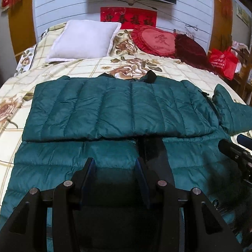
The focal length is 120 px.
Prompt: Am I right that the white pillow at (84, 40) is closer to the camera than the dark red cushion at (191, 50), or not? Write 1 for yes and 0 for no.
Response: 1

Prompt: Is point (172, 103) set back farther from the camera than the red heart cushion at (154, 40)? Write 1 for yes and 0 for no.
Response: 0

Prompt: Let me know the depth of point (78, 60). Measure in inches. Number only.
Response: 20.5

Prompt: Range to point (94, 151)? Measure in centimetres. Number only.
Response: 15.7

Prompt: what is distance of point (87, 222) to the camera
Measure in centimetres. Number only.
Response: 9.1

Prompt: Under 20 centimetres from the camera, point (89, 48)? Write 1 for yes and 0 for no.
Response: 0

